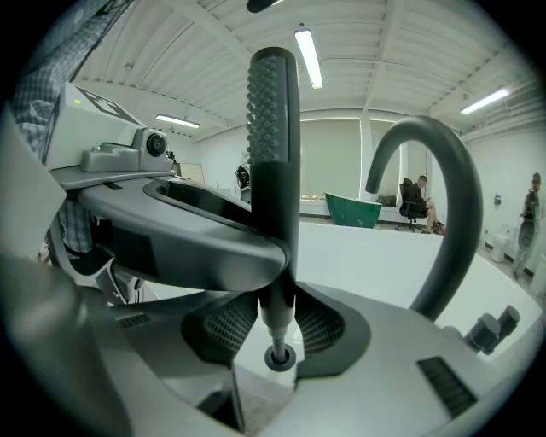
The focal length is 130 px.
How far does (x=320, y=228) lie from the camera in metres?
0.843

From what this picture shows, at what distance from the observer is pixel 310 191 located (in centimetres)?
376.1

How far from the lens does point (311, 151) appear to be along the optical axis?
3.414 meters

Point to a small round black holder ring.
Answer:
[280, 356]

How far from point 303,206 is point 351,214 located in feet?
4.808

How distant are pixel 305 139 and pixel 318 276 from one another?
12.472 ft

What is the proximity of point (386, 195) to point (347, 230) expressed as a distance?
3.356 m

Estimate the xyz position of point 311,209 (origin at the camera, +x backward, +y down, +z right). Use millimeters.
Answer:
(-3699, -262, 1092)

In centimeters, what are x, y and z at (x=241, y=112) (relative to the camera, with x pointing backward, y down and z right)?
(-320.3, -323.5, -102.5)

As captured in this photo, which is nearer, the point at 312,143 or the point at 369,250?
the point at 369,250

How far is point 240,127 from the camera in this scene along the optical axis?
384.2 cm

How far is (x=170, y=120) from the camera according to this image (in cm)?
229.4

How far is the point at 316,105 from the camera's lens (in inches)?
105.23

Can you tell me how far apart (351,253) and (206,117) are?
4696 mm

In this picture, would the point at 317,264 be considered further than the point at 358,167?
No

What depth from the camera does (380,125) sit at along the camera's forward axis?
2.453 m

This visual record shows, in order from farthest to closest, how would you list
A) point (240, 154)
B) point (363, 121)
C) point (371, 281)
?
point (240, 154) → point (363, 121) → point (371, 281)

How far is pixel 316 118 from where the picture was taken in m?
3.011
